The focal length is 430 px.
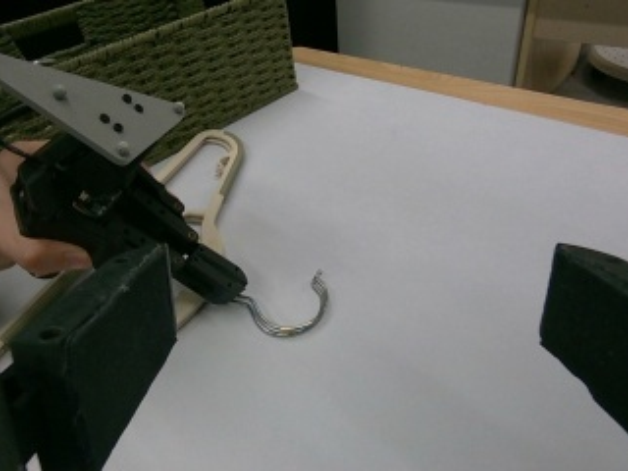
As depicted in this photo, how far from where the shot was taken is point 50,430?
0.06 m

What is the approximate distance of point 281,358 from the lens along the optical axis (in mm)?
254

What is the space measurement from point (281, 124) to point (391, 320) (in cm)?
29.2

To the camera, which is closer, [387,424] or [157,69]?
[387,424]

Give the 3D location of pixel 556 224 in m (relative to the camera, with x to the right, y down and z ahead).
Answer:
(0.175, -0.008, 0.304)

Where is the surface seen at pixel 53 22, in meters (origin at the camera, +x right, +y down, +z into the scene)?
(-0.330, -0.270, 0.541)

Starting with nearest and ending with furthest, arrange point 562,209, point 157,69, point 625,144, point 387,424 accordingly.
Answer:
point 387,424 < point 562,209 < point 625,144 < point 157,69

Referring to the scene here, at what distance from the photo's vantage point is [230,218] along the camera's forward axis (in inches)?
14.27

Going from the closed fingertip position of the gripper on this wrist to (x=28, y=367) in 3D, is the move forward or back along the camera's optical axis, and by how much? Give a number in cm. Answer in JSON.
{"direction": "back", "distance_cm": 5.3}

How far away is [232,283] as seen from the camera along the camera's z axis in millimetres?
274

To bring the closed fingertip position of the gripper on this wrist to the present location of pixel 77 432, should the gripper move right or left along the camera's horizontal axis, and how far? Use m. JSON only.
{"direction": "left", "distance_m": 0.045}

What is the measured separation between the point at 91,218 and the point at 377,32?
5.377 ft

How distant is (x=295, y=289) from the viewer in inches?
11.54

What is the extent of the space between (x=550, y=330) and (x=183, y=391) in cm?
21.1

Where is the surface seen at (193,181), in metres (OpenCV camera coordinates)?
(-0.116, -0.052, 0.412)

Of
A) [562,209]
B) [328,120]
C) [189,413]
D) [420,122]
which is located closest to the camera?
[189,413]

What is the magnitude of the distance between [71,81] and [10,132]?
20.4 cm

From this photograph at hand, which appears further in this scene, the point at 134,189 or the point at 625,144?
the point at 625,144

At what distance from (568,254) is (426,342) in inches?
6.75

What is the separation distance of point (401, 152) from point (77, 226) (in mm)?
282

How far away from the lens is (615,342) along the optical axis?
0.08m

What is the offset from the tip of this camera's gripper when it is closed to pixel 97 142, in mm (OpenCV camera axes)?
(-108, -48, 80)

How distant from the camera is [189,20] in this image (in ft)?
1.36

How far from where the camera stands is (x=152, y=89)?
41.4cm

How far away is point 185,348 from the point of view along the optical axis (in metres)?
0.27

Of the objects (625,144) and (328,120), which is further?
(328,120)

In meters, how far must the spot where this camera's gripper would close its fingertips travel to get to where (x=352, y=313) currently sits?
0.17
